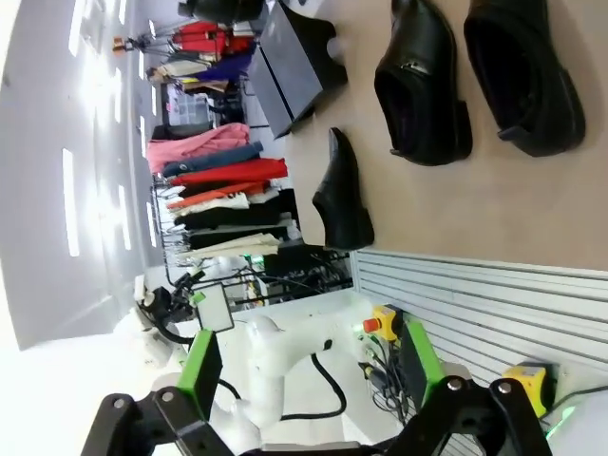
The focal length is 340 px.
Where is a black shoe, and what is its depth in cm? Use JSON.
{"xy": [336, 199], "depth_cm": 67.6}
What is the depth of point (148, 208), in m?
6.351
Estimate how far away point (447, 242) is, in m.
0.476
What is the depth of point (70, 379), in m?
1.428
